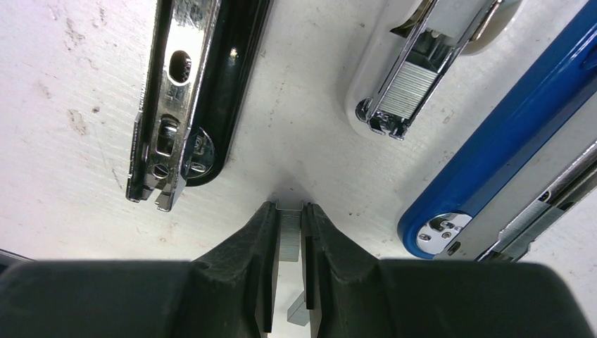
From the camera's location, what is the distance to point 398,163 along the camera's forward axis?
0.134 metres

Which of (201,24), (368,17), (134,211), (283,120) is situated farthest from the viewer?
(134,211)

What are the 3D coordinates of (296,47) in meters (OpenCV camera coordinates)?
(0.000, -0.043, 0.108)

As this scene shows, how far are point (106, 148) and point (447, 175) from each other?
5.90 inches

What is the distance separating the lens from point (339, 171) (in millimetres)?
137

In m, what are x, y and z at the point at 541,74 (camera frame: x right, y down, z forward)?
(0.086, -0.033, 0.106)

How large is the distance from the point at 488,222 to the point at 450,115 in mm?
45

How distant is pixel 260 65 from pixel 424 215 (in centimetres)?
9.8

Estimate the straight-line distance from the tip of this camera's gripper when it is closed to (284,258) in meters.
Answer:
0.033

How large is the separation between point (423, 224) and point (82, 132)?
0.515ft

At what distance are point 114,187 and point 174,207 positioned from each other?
2.9 cm

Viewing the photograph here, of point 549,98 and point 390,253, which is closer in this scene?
point 549,98

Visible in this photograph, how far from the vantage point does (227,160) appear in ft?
0.445

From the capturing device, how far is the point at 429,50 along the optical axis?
9.0 centimetres

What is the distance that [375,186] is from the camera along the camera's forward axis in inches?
5.58

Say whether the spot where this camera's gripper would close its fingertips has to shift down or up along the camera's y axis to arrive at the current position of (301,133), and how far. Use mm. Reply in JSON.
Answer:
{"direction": "up", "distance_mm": 33}

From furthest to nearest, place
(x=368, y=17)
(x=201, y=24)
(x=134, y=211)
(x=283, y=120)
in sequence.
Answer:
1. (x=134, y=211)
2. (x=283, y=120)
3. (x=368, y=17)
4. (x=201, y=24)

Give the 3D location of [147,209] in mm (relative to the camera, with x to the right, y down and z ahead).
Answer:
(-75, 21, 153)

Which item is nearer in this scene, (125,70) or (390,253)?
(125,70)

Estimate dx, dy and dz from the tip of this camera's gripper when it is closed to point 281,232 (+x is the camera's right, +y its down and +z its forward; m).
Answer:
(-0.004, 0.013, 0.002)

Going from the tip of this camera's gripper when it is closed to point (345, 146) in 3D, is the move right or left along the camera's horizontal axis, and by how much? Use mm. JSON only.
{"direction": "right", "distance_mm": 24}

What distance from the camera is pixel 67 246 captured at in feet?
0.559

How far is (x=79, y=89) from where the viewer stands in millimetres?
119

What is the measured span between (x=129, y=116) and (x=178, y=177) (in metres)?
0.045

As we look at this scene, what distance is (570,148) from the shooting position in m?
0.099

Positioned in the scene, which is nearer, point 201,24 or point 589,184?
point 201,24

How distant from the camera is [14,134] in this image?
0.429 ft
